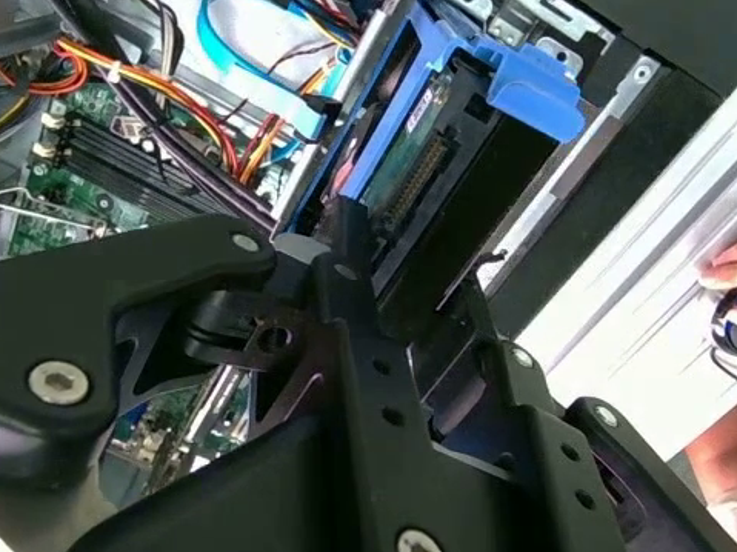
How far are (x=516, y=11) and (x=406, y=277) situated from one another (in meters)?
0.11

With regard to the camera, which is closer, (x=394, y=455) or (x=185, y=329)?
(x=394, y=455)

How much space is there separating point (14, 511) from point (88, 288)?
3.0cm

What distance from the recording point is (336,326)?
0.313 ft

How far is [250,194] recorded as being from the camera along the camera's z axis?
31.0cm

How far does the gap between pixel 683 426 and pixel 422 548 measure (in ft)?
1.59

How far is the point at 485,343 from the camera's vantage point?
0.424 feet

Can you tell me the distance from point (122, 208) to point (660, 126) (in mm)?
318

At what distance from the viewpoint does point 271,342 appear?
0.11 metres

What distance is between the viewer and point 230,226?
0.11 m

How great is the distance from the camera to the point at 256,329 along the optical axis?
10.7 cm

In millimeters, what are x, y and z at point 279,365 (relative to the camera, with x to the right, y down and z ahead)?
(-16, 16, 110)

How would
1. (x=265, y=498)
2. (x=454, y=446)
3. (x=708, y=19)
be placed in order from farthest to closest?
(x=708, y=19), (x=454, y=446), (x=265, y=498)

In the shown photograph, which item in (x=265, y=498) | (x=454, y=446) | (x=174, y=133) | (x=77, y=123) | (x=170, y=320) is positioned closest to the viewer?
(x=265, y=498)

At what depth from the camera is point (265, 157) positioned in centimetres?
31.6

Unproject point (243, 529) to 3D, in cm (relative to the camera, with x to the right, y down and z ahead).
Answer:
(-1.3, 2.7, 6.4)

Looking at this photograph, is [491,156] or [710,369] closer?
[491,156]

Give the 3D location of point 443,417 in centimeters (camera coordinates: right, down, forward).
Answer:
(1.6, 3.0, 12.9)

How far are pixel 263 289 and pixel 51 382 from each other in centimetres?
4.8

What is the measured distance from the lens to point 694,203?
1.284ft

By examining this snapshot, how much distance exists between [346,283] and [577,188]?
126 millimetres

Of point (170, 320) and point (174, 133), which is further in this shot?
point (174, 133)

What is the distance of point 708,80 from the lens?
18.7 cm
